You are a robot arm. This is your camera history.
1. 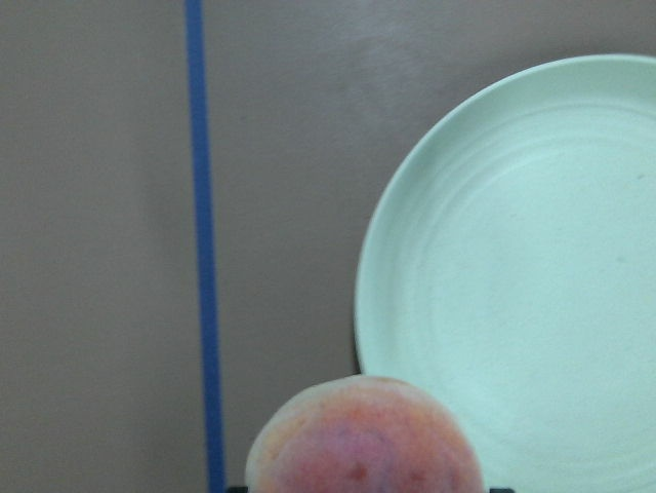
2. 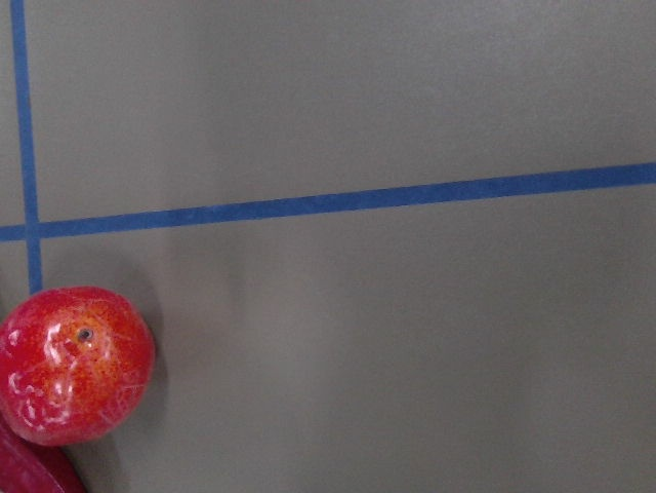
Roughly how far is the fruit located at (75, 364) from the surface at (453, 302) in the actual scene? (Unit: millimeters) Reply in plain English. Roughly 182mm.
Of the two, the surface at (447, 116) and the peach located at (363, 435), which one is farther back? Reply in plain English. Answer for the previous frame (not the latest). It's the surface at (447, 116).
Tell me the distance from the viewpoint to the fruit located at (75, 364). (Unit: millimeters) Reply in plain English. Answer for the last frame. That's 213mm.
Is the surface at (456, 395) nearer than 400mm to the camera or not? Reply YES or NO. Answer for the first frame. YES
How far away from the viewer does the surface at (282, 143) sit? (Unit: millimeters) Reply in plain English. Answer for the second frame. It's about 262mm away.
